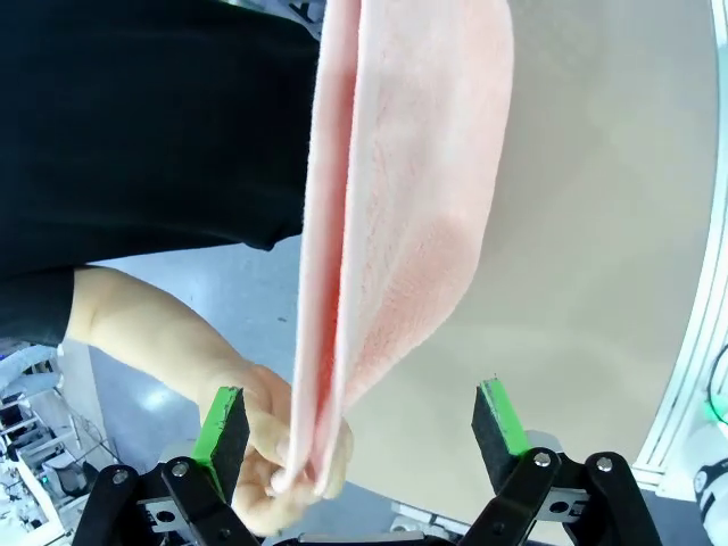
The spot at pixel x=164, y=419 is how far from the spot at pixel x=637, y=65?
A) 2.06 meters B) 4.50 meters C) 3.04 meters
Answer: C
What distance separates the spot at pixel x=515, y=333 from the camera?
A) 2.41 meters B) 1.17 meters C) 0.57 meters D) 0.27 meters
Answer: C
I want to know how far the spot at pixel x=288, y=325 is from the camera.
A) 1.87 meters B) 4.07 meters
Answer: A
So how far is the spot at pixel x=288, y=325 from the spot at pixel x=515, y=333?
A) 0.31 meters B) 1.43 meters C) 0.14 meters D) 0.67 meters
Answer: B
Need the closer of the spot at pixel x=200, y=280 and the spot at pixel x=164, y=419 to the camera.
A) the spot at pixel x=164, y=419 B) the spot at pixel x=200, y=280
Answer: B
